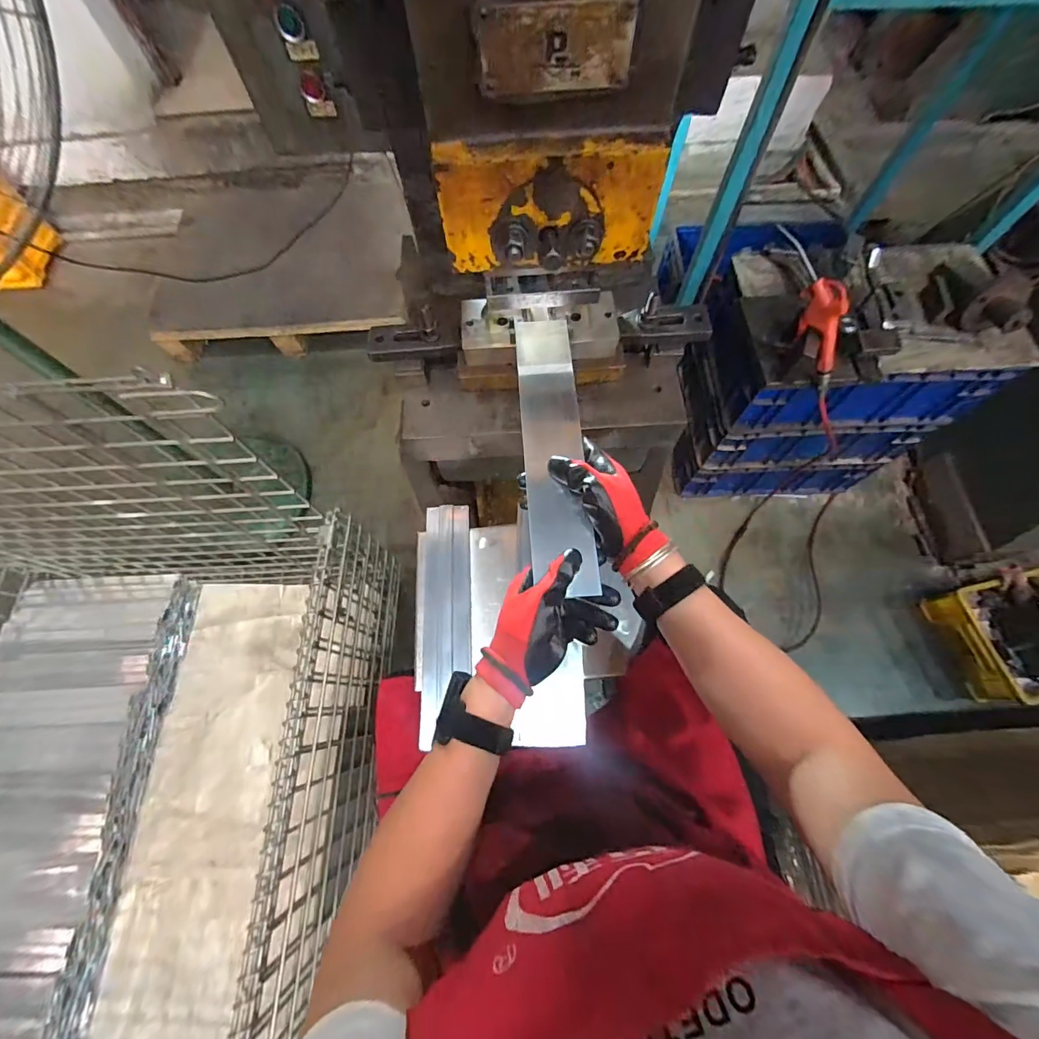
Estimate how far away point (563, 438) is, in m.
0.47
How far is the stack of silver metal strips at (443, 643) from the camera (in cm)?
62.9
